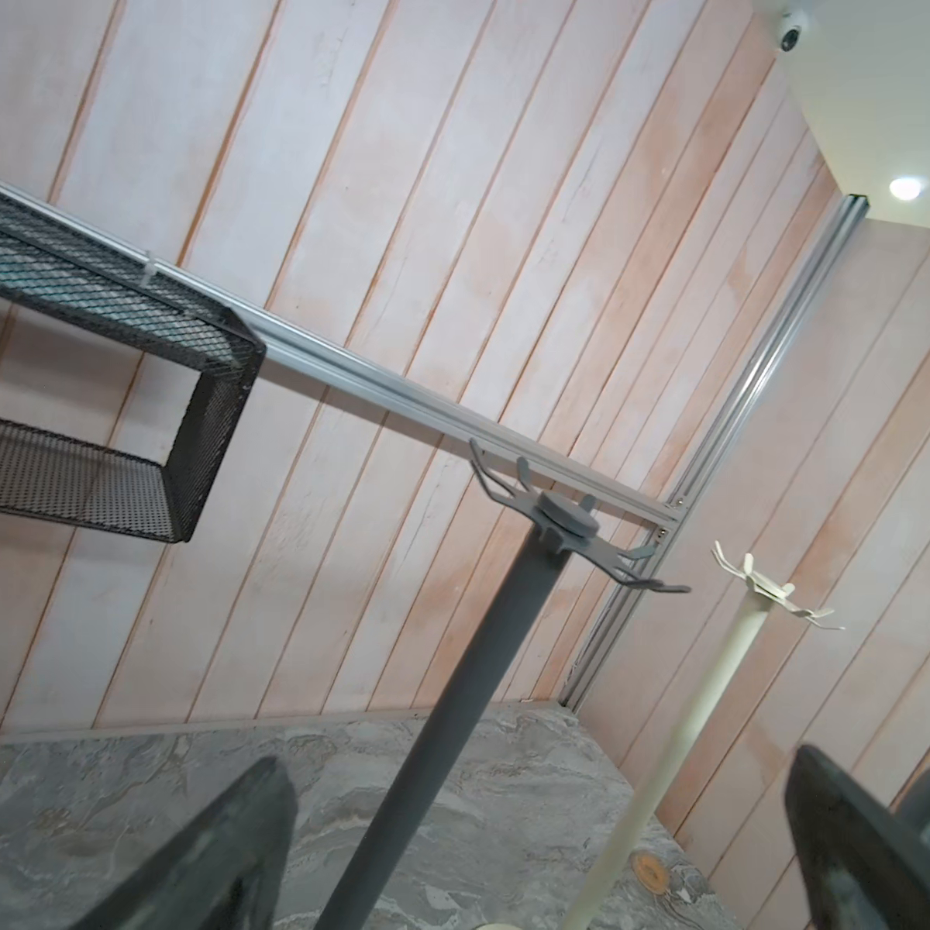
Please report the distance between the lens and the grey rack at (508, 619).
Depth: 19.5 centimeters.
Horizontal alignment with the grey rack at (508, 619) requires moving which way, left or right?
Going by the photo, left.
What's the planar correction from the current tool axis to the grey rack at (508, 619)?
The gripper should go 1.2 centimeters to the left and 4.5 centimeters down.
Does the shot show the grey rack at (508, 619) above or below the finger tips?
The grey rack at (508, 619) appears above the finger tips in the shot.
